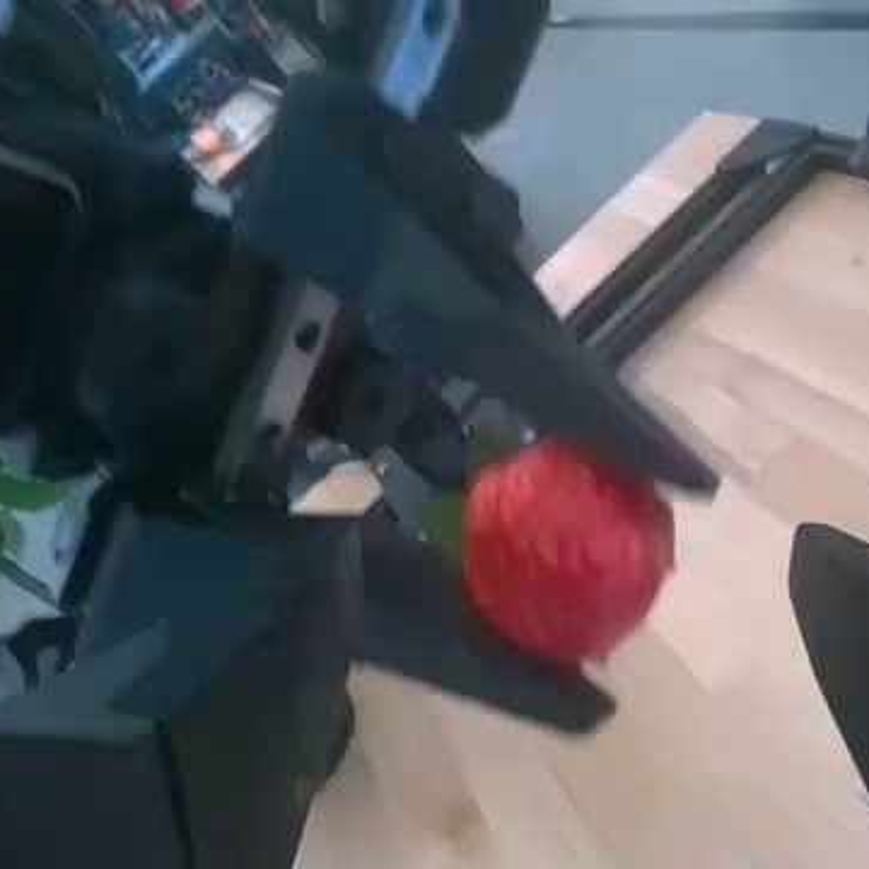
Estimate depth: the red strawberry.
Approx. 0.102 metres
I'm curious how wide the red strawberry is.
Approx. 0.029 metres
